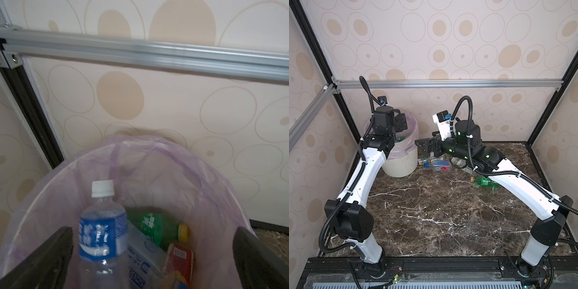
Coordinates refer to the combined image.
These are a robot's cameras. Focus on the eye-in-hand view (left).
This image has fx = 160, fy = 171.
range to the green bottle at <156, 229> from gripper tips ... 26.7 cm
